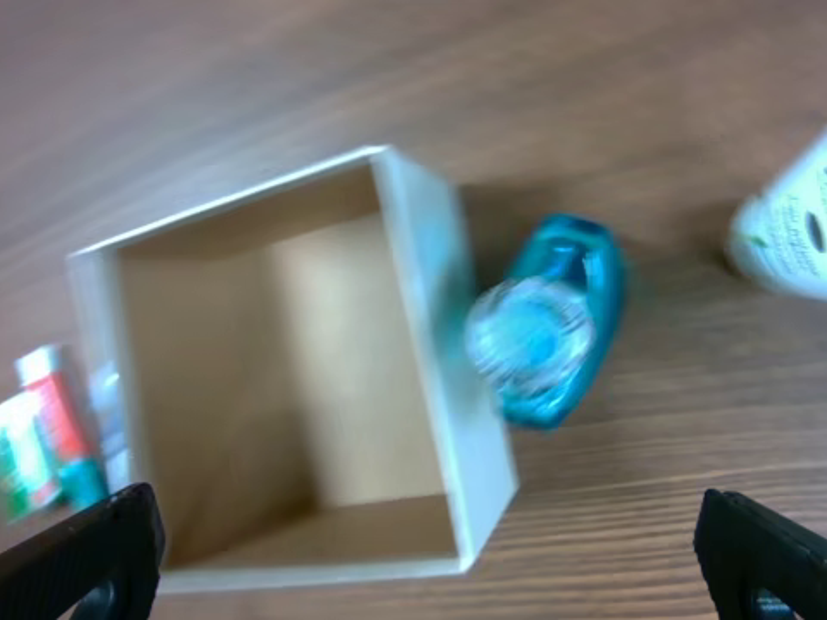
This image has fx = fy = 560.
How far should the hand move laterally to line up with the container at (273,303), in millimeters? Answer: Approximately 118 millimeters left.
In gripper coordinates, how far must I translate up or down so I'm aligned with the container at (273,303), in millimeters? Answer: Move 84 millimeters down.
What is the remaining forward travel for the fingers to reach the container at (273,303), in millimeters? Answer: About 275 millimeters.
